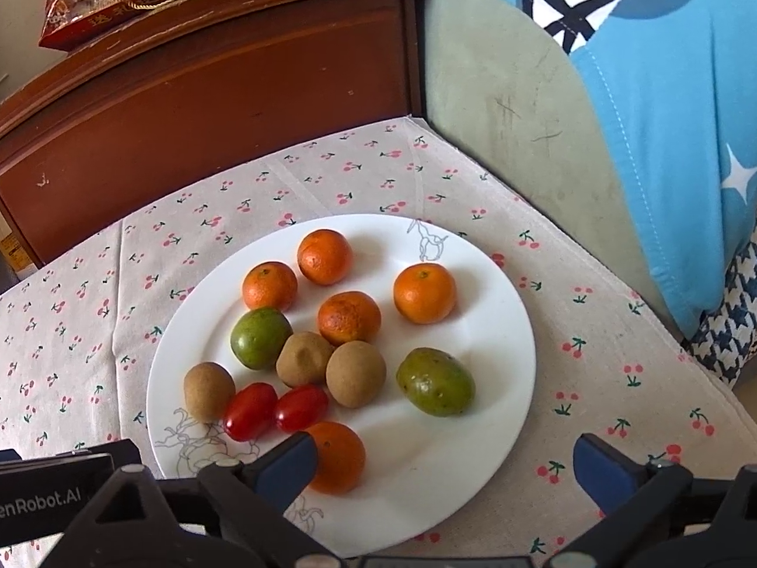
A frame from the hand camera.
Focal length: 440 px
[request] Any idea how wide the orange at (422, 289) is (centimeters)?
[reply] Probably around 3.1cm.
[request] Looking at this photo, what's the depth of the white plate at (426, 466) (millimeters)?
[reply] Estimated at 174mm.
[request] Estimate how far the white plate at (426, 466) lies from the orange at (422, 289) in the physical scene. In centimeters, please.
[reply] About 8.5cm, straight-line.
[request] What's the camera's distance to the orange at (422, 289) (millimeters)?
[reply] I'd say 211mm.
